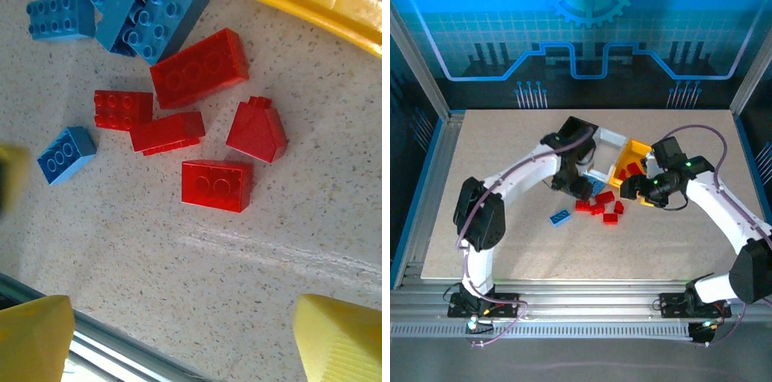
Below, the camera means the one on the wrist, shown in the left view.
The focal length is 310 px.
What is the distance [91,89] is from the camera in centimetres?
28.9

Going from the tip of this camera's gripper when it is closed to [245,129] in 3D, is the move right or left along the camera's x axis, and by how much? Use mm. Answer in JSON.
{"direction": "right", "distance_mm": 36}

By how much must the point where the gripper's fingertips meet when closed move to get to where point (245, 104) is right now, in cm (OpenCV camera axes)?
(3.6, -8.8, 9.8)

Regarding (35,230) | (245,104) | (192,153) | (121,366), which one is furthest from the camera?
(35,230)

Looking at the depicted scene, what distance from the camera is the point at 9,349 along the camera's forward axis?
0.059 meters

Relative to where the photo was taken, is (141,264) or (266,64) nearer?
(266,64)

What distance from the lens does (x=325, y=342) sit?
0.250 ft

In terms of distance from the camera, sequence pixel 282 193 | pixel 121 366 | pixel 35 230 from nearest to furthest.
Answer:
1. pixel 282 193
2. pixel 121 366
3. pixel 35 230

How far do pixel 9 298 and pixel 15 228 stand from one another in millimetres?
131

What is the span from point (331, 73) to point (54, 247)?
0.344m

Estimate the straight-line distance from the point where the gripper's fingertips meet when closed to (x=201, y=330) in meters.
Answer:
0.219

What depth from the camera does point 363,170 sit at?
0.196 m

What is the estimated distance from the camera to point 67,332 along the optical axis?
8.7 centimetres

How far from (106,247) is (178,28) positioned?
0.726ft

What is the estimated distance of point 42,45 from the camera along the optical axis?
307 millimetres

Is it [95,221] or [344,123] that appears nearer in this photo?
[344,123]

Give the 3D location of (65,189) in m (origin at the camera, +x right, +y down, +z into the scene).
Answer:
(-0.139, -0.001, 0.340)

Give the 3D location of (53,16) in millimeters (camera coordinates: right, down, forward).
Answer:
(-120, -152, 266)

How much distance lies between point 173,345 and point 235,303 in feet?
0.317

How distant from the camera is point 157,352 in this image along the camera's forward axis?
0.329 m

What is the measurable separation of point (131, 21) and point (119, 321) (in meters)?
0.301

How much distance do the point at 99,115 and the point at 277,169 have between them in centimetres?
15.1

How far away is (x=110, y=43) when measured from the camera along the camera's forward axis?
229 mm

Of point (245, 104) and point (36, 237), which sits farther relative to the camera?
point (36, 237)

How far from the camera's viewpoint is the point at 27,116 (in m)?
0.345

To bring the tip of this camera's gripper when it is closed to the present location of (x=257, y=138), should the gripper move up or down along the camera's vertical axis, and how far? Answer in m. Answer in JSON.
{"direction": "up", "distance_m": 0.068}

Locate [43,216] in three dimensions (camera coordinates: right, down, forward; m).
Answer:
(-0.181, 0.032, 0.373)
